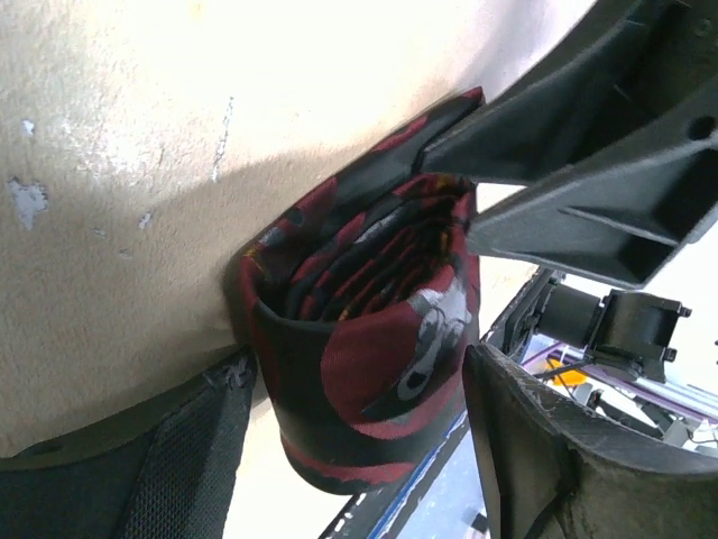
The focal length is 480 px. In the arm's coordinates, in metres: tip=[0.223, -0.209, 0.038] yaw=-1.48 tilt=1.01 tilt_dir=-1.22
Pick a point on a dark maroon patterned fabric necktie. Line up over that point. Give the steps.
Dark maroon patterned fabric necktie: pixel (361, 270)
Where the gripper would land: (369, 355)
Error right in the image ≈ 0.016 m
Error up in the image ≈ 0.017 m
Image right, in the arm's axes = (cos(yaw), sin(yaw)) = (cos(-1.48), sin(-1.48)) = (0.091, -0.996)
Image up, in the arm's axes = (-sin(yaw), cos(yaw)) = (0.996, 0.091)
Move = error right * image right + error up * image up = 0.016 * (0.091, -0.996) + 0.017 * (0.996, 0.091) = (0.018, -0.014) m
Target = tip + move = (0.223, -0.209) + (0.018, -0.014) = (0.241, -0.223) m
Length of the move = sqrt(0.018^2 + (-0.014)^2) = 0.023 m
Lined up before moving (within 0.02 m)? 0.023 >= 0.02, so no
